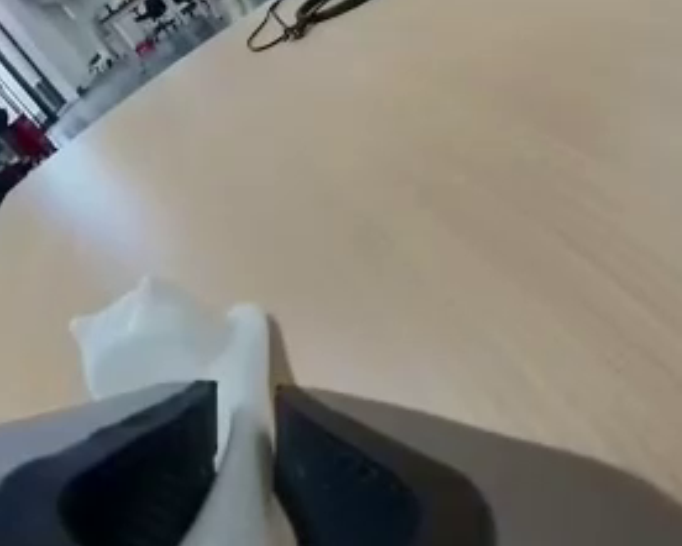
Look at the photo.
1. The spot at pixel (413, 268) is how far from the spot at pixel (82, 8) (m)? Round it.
7.48
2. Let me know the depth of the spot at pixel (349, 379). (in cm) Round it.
16
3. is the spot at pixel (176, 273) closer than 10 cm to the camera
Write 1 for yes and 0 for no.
0
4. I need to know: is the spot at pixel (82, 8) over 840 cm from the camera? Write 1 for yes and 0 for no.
0
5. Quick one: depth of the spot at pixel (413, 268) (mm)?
176
